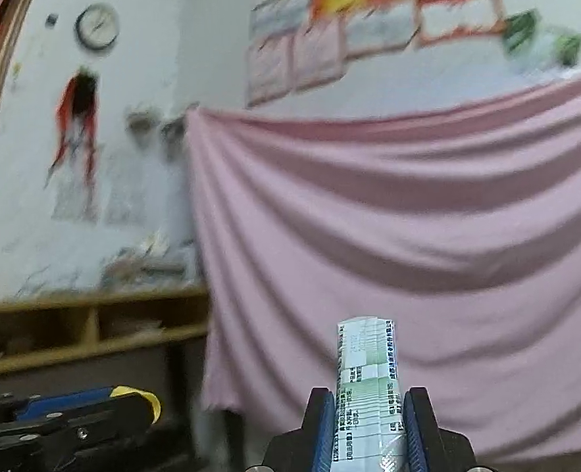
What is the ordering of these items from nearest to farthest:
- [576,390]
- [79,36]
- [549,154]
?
[576,390] → [549,154] → [79,36]

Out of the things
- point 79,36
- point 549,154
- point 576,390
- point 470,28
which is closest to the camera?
point 576,390

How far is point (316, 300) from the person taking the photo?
3.632ft

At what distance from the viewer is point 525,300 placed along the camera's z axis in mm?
838

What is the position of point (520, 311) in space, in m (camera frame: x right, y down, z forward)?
(0.546, 0.170, 0.839)

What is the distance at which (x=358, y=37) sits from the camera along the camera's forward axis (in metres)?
1.206

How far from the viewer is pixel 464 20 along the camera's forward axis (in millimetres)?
1017

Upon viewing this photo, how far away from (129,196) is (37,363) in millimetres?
801

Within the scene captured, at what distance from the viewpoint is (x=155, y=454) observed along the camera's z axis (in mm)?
1313

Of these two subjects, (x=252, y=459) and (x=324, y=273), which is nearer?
(x=324, y=273)

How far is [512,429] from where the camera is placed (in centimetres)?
77.6

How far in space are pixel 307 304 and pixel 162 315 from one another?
49.3 centimetres

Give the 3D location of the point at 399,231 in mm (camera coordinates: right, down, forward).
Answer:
(281, -16, 1030)

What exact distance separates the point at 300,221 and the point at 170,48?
1.107m

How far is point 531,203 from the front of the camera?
855mm

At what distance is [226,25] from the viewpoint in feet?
5.072

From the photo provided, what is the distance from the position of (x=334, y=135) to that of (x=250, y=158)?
0.296 meters

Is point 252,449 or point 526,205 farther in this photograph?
point 252,449

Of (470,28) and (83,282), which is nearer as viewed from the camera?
(470,28)

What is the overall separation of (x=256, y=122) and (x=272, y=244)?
1.359ft

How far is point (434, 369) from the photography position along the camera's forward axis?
0.923m

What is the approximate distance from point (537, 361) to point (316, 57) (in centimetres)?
114.7

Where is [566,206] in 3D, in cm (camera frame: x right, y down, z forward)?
(64.6, -9.2, 79.8)
